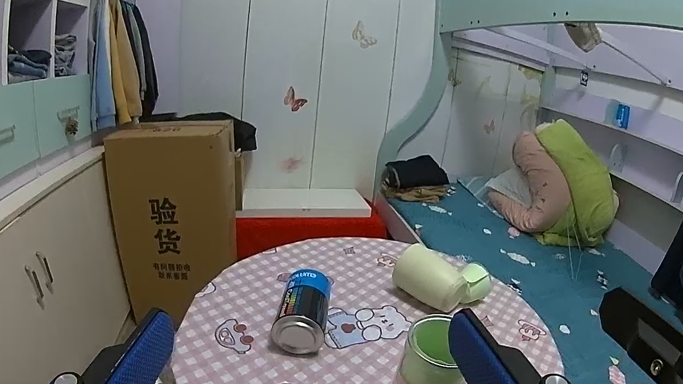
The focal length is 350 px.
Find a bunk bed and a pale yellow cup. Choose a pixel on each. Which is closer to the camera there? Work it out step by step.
Bunk bed: at (560, 254), depth: about 127.6 cm
Pale yellow cup: at (426, 284), depth: about 49.6 cm
Compare the depths: 49.6 < 127.6
Closer: pale yellow cup
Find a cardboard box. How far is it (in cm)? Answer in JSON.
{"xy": [172, 209], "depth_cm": 116.9}
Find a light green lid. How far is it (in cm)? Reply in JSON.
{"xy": [475, 281], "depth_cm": 49.7}
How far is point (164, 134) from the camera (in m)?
1.080
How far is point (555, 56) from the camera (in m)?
1.693
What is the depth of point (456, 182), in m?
2.070
